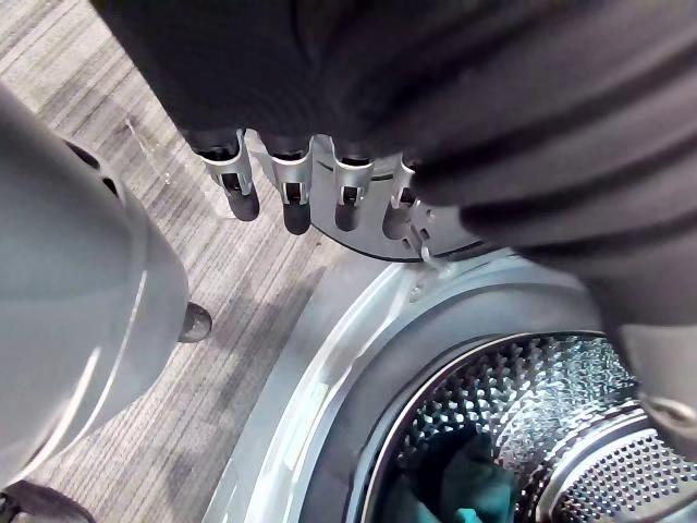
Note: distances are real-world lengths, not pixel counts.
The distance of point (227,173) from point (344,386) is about 25.6 cm.
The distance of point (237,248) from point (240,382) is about 22.4 cm.
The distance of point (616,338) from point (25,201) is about 19.7 cm.
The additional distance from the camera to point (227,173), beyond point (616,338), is 4.5 cm.
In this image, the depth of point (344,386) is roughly 33.3 cm.
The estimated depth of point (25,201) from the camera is 11.9 cm.
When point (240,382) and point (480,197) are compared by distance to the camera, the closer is point (480,197).
